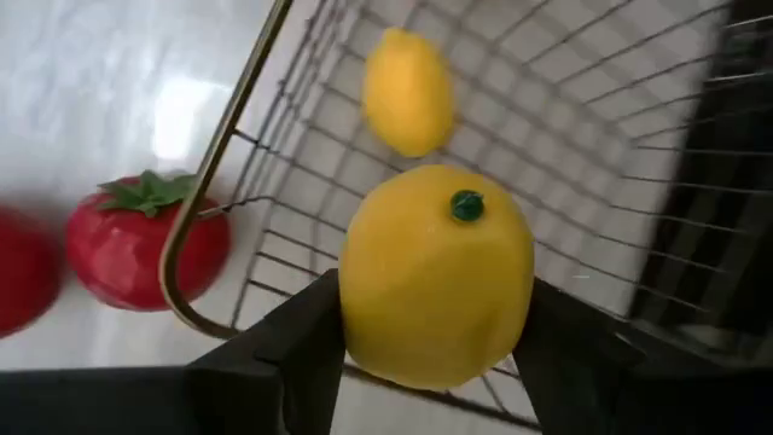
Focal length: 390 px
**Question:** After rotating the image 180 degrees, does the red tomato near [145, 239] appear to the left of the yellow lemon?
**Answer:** no

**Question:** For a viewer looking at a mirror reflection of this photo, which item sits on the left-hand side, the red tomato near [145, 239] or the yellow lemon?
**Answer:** the yellow lemon

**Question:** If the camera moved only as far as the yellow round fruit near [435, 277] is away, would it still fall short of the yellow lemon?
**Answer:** yes

